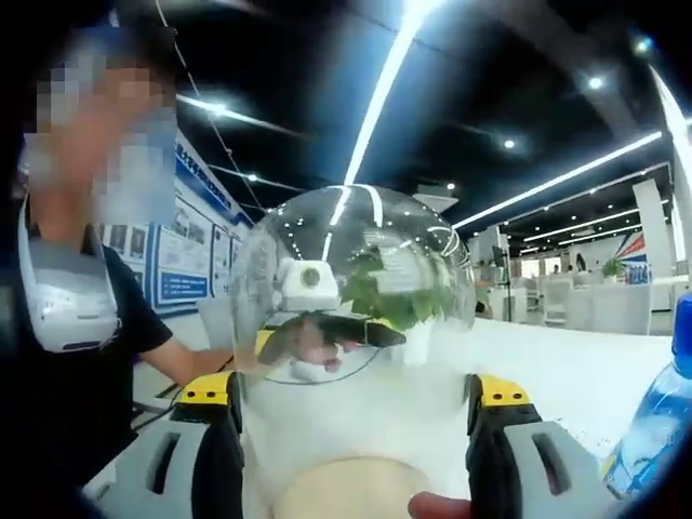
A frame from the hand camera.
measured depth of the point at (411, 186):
12.3 ft
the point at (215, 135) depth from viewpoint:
7.2 ft
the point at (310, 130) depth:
8.1 ft
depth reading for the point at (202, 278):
8.0 ft
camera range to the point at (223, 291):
10.1 ft
